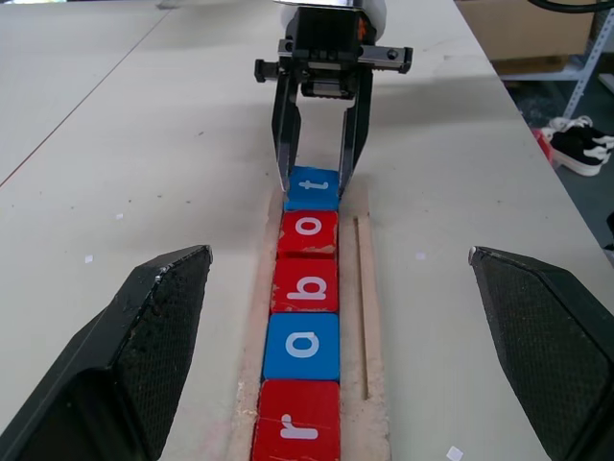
Pixel (530, 352) lies at roughly 74 mm from the camera.
From the lens, pixel (381, 337) is about 166 mm away.
The distance between the lens and pixel (470, 132) is 280 mm.
Of pixel (219, 176) and pixel (564, 237), the one farther from the camera is pixel (219, 176).
The distance from the camera to pixel (180, 383) is 81 mm.
Looking through the camera, pixel (226, 157) is about 267 mm away.
The estimated distance from pixel (219, 176) to pixel (470, 132) is 186 mm.
